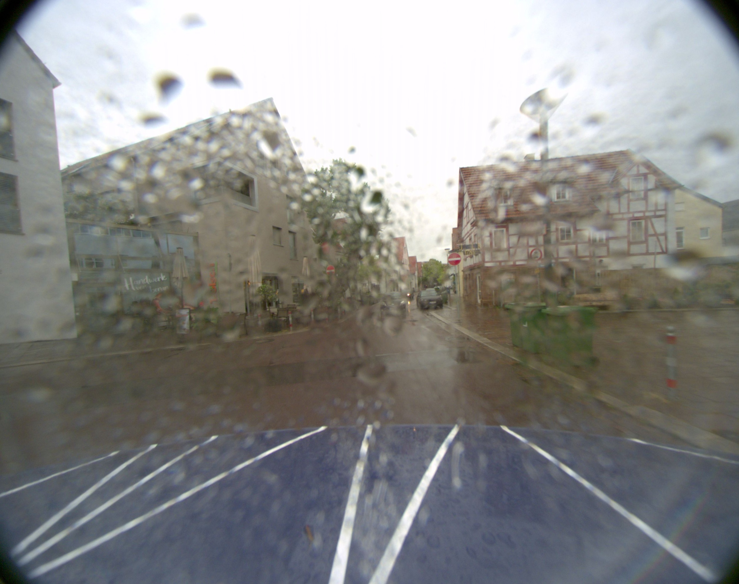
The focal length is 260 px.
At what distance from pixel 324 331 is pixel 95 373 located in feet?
22.6

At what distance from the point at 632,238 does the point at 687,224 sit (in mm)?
15166

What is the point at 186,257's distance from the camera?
15349 millimetres

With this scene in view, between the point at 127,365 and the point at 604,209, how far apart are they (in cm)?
2446

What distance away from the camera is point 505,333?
8491 millimetres

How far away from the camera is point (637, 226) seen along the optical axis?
53.9 ft

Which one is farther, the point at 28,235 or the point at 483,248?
the point at 483,248

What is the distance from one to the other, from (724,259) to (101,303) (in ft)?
161

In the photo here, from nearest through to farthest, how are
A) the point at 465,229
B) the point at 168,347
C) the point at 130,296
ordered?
the point at 168,347
the point at 130,296
the point at 465,229

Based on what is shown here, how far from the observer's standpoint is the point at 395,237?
68.2 meters

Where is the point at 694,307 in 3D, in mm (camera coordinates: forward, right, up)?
(10280, 12805, -515)

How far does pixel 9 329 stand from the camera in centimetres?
999

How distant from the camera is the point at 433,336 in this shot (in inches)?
345

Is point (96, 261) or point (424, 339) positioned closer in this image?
point (424, 339)

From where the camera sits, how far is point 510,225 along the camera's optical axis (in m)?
16.2

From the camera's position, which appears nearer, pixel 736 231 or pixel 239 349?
pixel 239 349

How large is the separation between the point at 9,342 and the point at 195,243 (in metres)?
8.25

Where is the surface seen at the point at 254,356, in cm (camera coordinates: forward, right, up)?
(717, -322, -168)

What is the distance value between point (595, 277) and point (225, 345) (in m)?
19.9

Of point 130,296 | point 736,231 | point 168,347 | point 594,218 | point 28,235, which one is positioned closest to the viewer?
point 168,347

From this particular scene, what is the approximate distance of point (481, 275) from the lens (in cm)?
1726

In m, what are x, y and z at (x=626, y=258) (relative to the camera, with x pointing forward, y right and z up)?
(16.54, 16.27, 2.31)

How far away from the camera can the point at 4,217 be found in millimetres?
10060
